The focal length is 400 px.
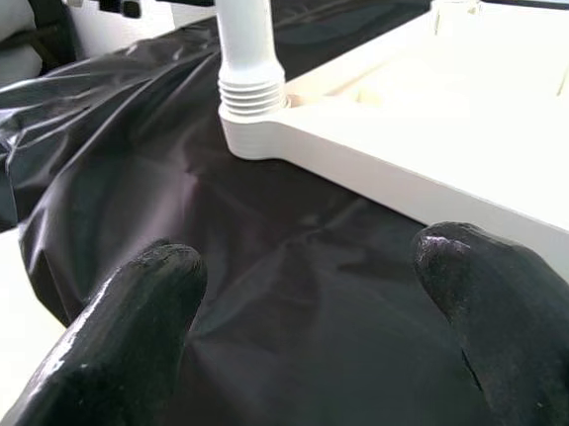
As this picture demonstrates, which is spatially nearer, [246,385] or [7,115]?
[246,385]

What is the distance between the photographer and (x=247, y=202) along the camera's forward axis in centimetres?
26.2

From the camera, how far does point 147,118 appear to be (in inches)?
13.62

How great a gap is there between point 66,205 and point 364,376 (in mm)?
212

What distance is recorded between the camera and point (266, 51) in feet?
0.854

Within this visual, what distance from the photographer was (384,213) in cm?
25.0

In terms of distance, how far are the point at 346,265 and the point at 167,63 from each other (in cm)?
34.8

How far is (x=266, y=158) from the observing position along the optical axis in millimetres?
291

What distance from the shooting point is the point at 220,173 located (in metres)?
0.287

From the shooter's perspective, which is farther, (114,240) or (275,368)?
(114,240)

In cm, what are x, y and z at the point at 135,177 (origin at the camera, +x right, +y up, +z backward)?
(-10.7, 2.5, -28.6)

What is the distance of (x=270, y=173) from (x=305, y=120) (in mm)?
44

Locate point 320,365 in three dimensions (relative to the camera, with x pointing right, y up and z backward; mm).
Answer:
(16, -67, -175)

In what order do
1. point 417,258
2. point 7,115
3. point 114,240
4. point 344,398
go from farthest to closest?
point 7,115
point 114,240
point 344,398
point 417,258

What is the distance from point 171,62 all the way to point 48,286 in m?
0.316

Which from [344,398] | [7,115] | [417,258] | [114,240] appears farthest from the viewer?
[7,115]

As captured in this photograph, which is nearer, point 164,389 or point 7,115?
point 164,389

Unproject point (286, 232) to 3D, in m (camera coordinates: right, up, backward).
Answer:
(0.001, -0.012, -0.240)

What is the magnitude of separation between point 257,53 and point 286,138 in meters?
0.057

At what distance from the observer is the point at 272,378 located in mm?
170

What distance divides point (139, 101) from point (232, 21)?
5.68 inches

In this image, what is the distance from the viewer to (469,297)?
7.9 centimetres

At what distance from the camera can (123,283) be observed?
0.244ft
